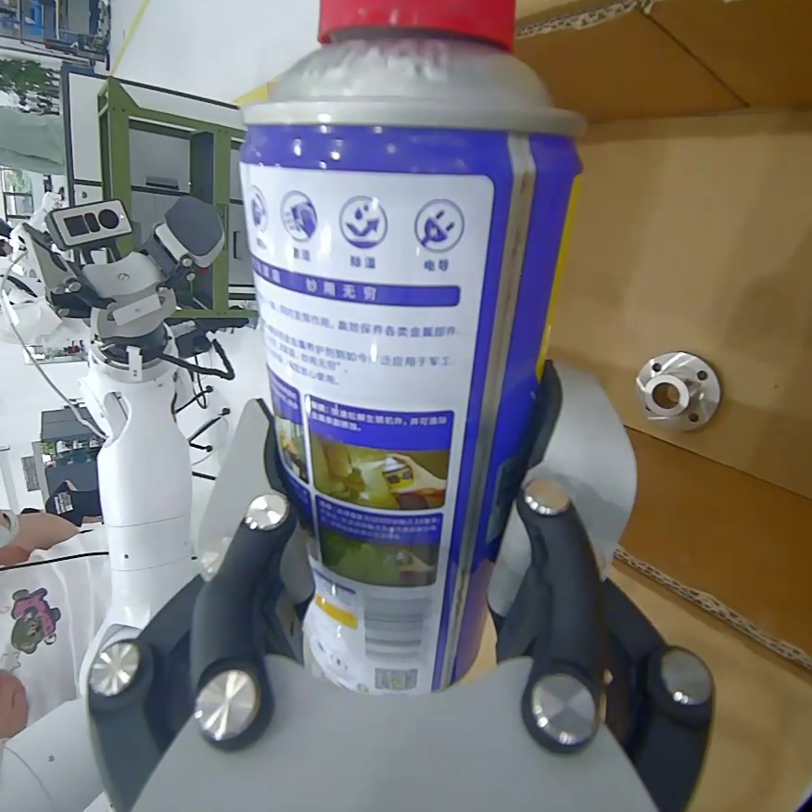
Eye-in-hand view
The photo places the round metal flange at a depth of 0.310m.
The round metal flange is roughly 0.052m across.
